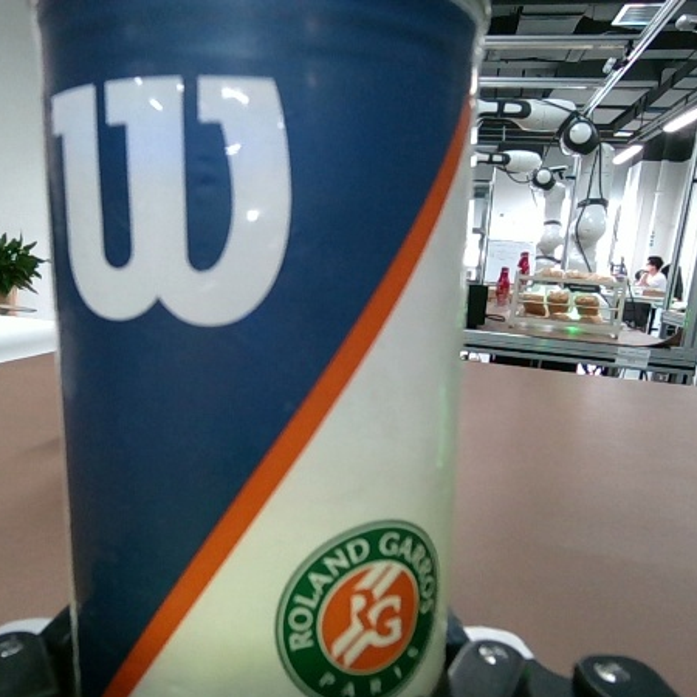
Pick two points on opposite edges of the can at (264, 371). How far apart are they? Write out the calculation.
Real size: about 5.8 cm
Opposite edges: (61, 371), (457, 371)
Apparent size = 457 - 61 = 396 px
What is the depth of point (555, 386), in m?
0.94
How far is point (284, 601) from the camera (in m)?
0.08
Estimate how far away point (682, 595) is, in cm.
33.7
